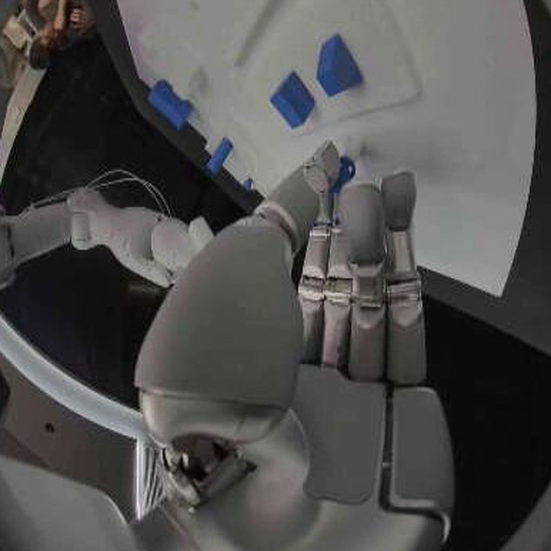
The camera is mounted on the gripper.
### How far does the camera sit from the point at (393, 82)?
It's 2.2 inches away.

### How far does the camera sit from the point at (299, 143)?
It's 5.9 inches away.

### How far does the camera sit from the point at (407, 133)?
It's 3.0 inches away.

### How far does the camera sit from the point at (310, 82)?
It's 3.3 inches away.

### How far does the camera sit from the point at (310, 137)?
It's 5.3 inches away.

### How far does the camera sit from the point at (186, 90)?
It's 5.6 inches away.

